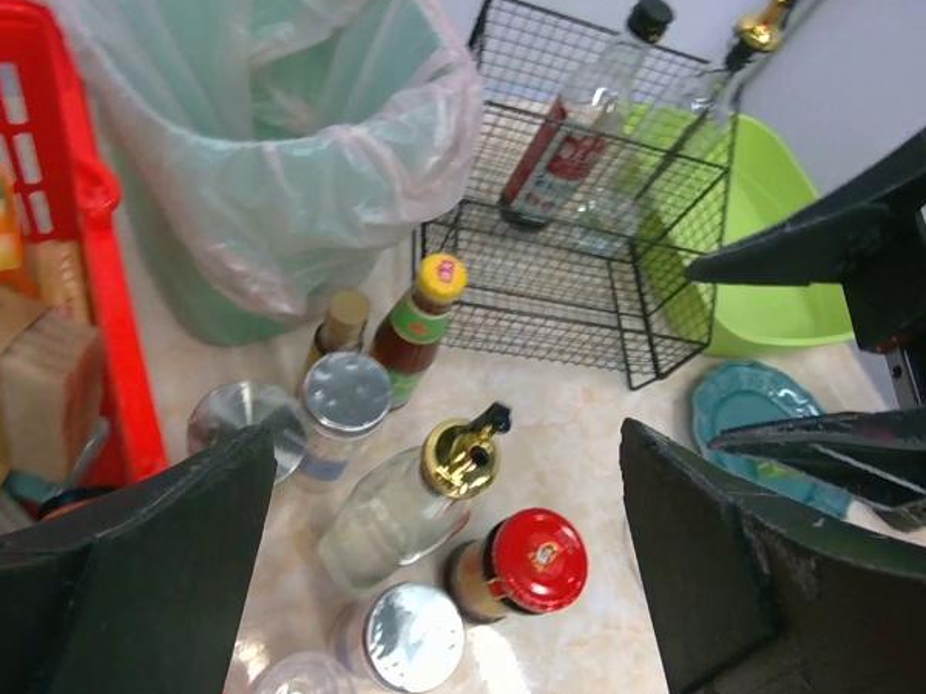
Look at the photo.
- If the image is read out row by row starting from the top, is the red-lidded jar seen at 527,568 reached before the small bottle seen at 409,335?
= no
- If the photo were a map with north at the top, would the silver-lidded jar seen at 398,640 be north of the small bottle seen at 409,335?
= no
